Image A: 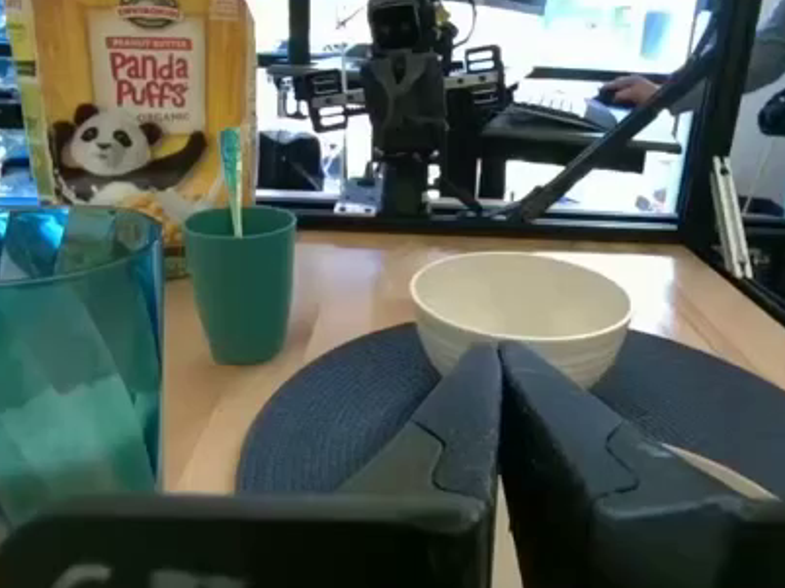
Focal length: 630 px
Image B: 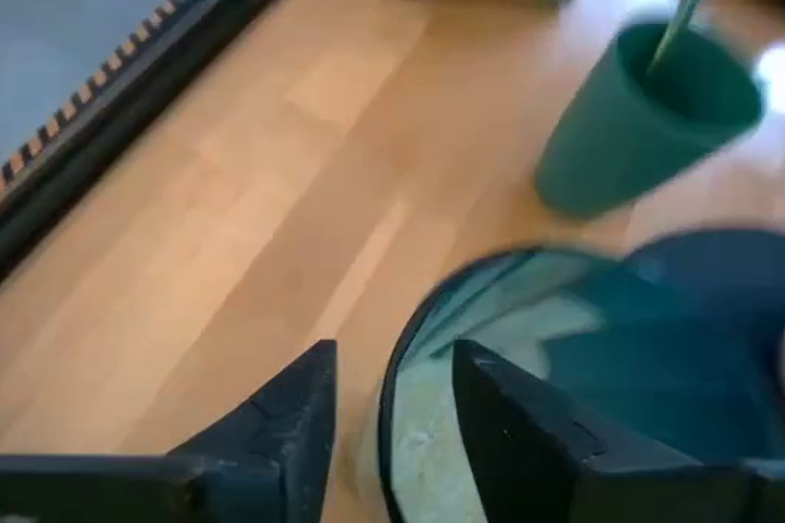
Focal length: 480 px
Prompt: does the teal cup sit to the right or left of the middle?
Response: Right.

